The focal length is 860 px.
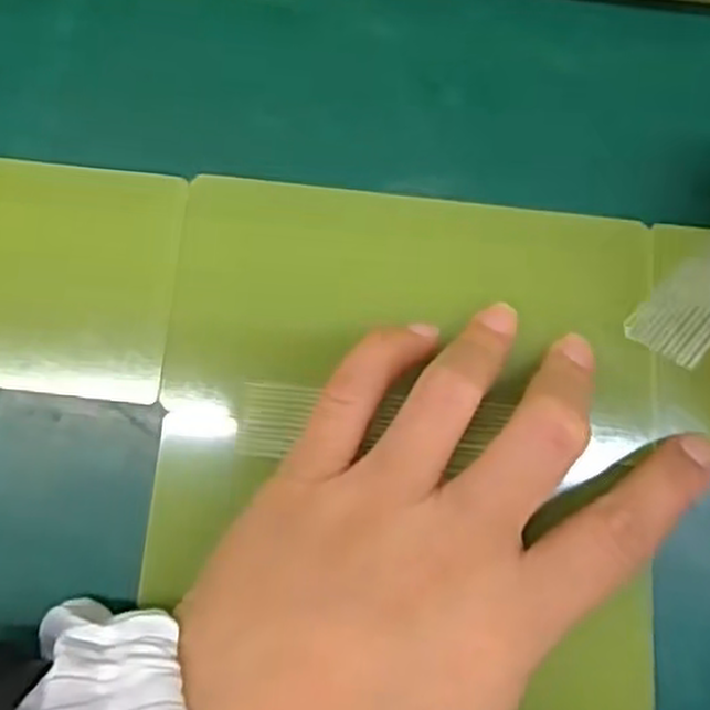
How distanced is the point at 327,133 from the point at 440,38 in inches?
1.92

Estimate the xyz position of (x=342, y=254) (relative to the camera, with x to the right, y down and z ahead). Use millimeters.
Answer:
(-4, -31, 253)

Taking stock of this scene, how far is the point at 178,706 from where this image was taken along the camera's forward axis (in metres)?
0.194

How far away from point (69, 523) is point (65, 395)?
34 mm

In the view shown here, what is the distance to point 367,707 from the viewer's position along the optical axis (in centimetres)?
20.3

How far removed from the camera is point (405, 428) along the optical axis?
0.723ft

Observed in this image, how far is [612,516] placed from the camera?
23.2cm

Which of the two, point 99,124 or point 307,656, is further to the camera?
point 99,124

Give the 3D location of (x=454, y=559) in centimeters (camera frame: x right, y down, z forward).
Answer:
(2.2, 4.4, 21.5)

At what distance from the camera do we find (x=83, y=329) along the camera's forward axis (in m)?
0.242

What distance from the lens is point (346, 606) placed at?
0.208 m

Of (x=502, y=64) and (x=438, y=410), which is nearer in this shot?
(x=438, y=410)

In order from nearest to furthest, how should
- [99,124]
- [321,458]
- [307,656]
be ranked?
[307,656] → [321,458] → [99,124]

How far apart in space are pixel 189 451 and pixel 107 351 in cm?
3.6

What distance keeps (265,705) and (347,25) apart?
0.613 feet

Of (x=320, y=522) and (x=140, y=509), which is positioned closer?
(x=320, y=522)

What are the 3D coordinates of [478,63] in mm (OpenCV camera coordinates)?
(39, -93, 261)

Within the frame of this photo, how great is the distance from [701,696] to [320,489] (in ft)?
0.371

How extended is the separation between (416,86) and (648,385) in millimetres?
110

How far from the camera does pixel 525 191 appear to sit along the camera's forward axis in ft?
0.837

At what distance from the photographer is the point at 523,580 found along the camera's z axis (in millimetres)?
223

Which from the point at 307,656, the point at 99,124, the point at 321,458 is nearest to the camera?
the point at 307,656

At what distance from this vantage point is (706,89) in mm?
265
